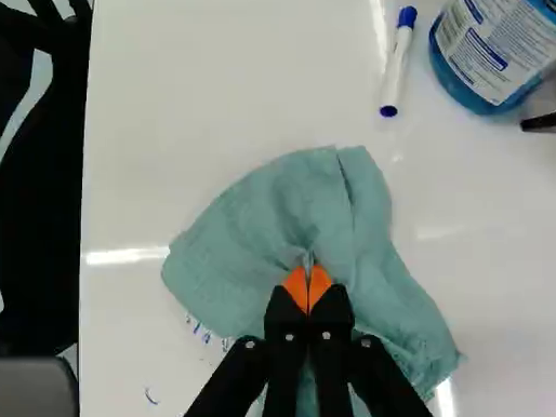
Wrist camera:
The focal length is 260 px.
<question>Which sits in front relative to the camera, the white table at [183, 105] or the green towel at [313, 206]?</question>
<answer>green towel</answer>
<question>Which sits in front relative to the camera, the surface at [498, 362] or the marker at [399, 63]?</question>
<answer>surface at [498, 362]</answer>
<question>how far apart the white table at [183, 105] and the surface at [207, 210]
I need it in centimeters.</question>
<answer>11.3</answer>
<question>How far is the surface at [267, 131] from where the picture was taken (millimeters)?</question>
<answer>258</answer>
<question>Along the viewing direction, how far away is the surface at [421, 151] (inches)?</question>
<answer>9.4</answer>
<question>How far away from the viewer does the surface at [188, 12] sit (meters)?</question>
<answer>0.303</answer>
